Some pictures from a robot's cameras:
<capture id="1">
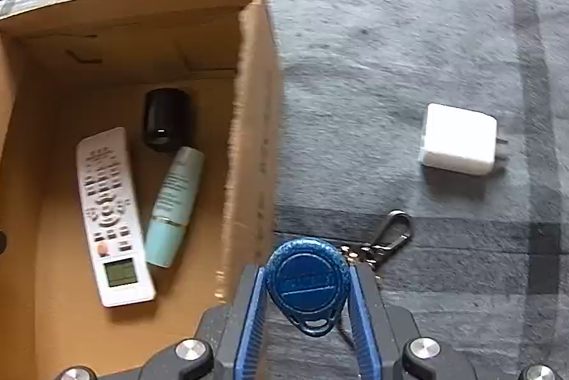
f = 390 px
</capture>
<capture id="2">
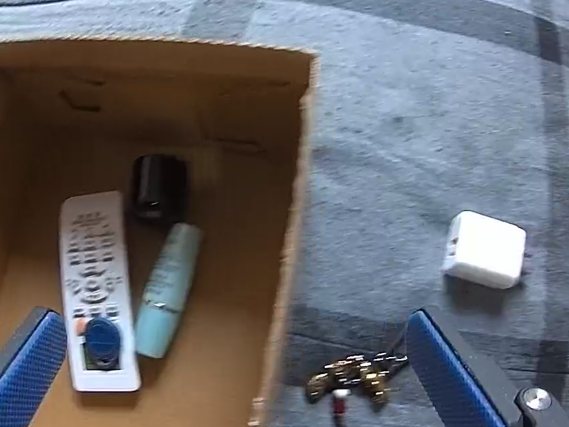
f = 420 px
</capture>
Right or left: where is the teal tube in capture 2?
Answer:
Left.
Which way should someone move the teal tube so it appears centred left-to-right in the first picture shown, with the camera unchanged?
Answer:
Right.
